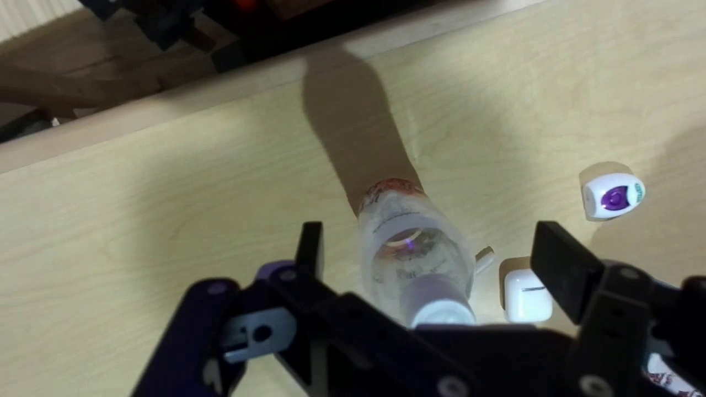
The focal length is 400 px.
depth order point <14, 374> vs point <394, 243> - farther	Point <14, 374>
sensor-to-point <658, 255> distance	385 millimeters
depth at point <532, 209>	372 millimeters
point <518, 151> depth (from camera)	360 millimeters
